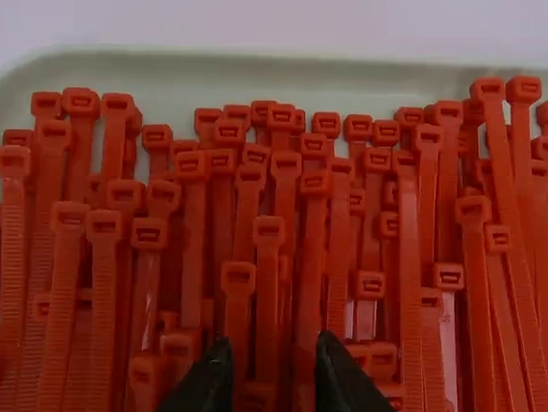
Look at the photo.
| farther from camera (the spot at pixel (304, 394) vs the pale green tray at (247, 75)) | The pale green tray at (247, 75) |
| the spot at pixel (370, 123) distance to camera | 127mm |
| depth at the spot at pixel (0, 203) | 111mm |
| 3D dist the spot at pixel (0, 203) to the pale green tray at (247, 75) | 87mm |
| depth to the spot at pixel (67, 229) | 96mm |
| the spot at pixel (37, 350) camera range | 95mm |
